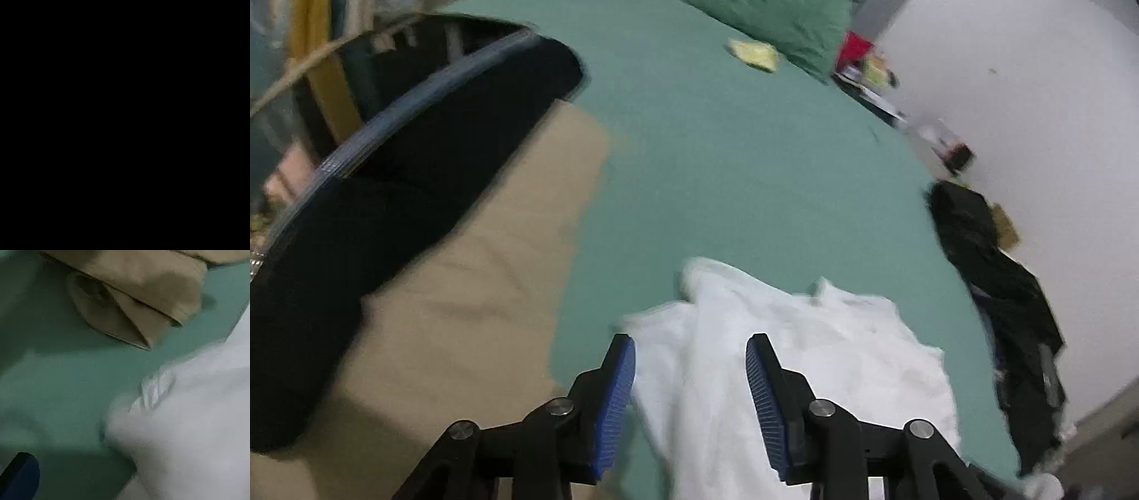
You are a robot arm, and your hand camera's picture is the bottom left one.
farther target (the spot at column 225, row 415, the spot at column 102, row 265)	spot at column 102, row 265
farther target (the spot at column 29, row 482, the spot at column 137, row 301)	spot at column 137, row 301
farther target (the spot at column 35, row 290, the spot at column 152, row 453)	spot at column 35, row 290
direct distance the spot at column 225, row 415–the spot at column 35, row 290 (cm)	17.8
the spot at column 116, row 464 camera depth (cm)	16.1
